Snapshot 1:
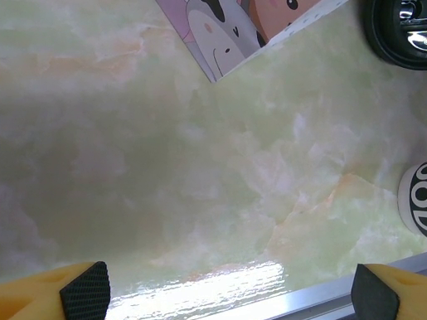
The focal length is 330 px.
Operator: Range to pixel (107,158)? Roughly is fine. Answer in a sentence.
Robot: The photo places pixel (107,158) at a depth of 18 cm.
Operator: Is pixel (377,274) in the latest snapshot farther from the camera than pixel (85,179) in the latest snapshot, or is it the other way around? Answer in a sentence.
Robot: Between pixel (377,274) in the latest snapshot and pixel (85,179) in the latest snapshot, the more distant from the lens is pixel (85,179) in the latest snapshot.
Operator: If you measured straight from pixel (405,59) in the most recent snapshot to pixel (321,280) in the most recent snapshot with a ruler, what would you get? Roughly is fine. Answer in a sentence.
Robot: Pixel (405,59) in the most recent snapshot and pixel (321,280) in the most recent snapshot are 18 cm apart.
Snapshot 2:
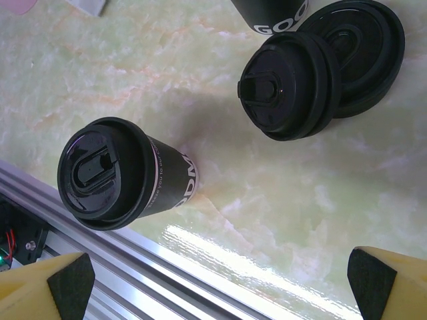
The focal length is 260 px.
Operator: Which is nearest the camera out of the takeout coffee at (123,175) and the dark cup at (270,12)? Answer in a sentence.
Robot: In this photo, of the takeout coffee at (123,175) and the dark cup at (270,12), the one closer to the camera is the takeout coffee.
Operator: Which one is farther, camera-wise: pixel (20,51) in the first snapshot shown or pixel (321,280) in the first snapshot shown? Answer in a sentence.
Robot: Out of pixel (20,51) in the first snapshot shown and pixel (321,280) in the first snapshot shown, the one further from the camera is pixel (321,280) in the first snapshot shown.
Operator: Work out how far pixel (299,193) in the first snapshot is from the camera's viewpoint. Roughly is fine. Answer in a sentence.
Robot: Looking through the camera, pixel (299,193) in the first snapshot is about 22 cm away.
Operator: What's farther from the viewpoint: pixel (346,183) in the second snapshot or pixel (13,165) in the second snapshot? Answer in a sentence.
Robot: Depth comparison of pixel (346,183) in the second snapshot and pixel (13,165) in the second snapshot: the farther is pixel (13,165) in the second snapshot.
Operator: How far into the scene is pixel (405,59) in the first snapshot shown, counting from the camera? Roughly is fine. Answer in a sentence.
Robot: Pixel (405,59) in the first snapshot shown lies at roughly 24 cm from the camera.
